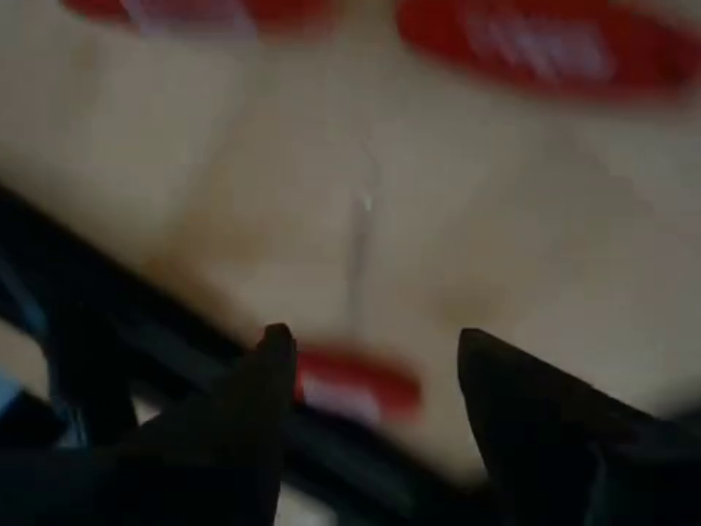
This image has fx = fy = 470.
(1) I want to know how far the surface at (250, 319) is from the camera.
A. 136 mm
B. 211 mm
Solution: B. 211 mm
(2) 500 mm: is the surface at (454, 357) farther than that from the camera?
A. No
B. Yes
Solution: A. No
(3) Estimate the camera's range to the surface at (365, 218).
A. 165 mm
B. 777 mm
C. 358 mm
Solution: A. 165 mm
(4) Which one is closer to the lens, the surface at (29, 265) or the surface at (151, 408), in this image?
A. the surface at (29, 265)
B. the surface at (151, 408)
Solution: A. the surface at (29, 265)
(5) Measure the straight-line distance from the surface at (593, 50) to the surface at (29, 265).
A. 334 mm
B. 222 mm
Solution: B. 222 mm
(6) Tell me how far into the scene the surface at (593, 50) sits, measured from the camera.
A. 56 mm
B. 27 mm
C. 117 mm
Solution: C. 117 mm
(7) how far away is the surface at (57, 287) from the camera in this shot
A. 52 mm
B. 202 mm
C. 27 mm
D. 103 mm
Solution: B. 202 mm
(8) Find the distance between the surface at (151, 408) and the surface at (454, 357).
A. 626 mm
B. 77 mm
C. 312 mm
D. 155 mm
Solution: D. 155 mm
